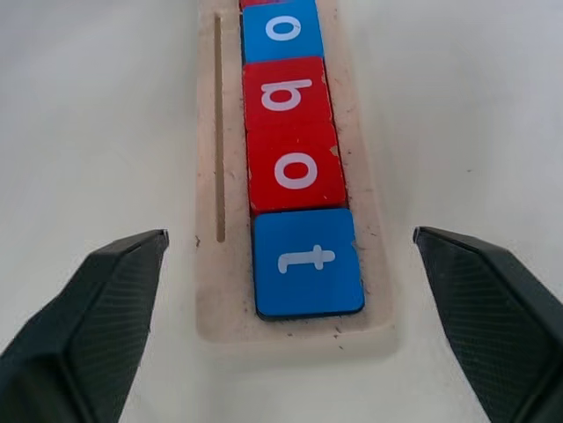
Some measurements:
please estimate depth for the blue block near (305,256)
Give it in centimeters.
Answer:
10.3
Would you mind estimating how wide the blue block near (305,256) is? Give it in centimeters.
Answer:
3.1
